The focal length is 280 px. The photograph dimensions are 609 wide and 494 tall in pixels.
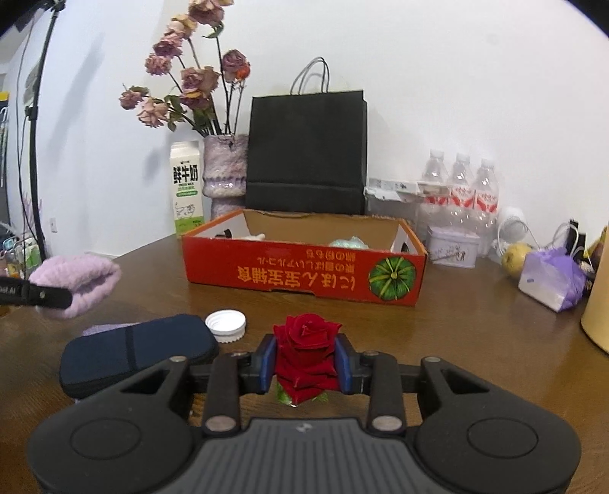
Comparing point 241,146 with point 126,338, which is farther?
point 241,146

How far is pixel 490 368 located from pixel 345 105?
19.40 inches

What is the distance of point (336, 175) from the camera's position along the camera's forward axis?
0.524m

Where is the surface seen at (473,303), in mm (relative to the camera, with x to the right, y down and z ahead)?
(237, 41, 348)

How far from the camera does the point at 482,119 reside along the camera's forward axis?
0.478 m

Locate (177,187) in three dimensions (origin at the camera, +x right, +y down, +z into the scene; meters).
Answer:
(-0.291, -0.197, 0.576)

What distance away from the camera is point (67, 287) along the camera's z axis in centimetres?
18.5

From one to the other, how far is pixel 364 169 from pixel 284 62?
1.198 ft

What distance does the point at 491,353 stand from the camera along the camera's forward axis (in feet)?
0.794

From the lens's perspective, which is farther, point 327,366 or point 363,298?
point 363,298

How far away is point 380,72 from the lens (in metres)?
0.512

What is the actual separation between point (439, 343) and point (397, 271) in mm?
101

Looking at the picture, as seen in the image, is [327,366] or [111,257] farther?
[111,257]

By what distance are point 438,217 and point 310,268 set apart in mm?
363

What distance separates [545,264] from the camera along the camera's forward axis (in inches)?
12.98

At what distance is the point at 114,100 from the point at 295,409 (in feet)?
3.794

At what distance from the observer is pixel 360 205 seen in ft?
1.731

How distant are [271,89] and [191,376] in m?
0.712

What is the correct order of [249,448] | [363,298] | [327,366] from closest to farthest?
[249,448] < [327,366] < [363,298]

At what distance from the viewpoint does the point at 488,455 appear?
3.9 cm

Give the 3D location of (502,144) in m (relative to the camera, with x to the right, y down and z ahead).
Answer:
(0.452, -0.298, 0.482)

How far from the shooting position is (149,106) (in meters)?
0.458

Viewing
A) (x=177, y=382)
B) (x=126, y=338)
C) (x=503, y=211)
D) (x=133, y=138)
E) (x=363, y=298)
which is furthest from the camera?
(x=133, y=138)
